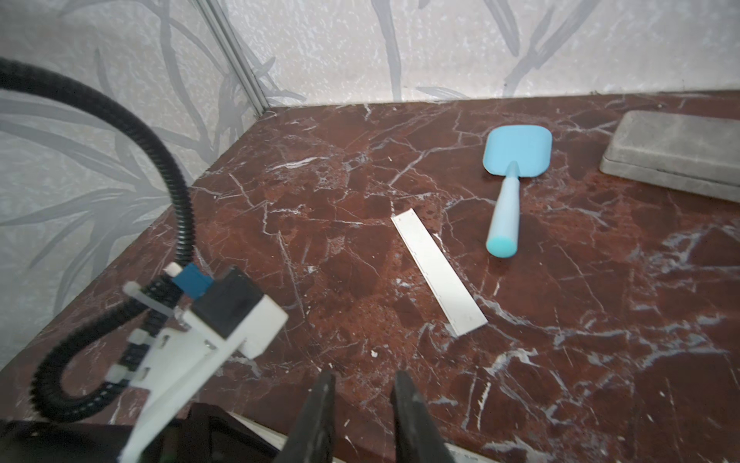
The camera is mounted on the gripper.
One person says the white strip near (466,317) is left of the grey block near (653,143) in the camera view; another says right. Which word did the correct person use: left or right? Left.
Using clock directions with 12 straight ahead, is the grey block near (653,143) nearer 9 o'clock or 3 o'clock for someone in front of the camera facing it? 9 o'clock.
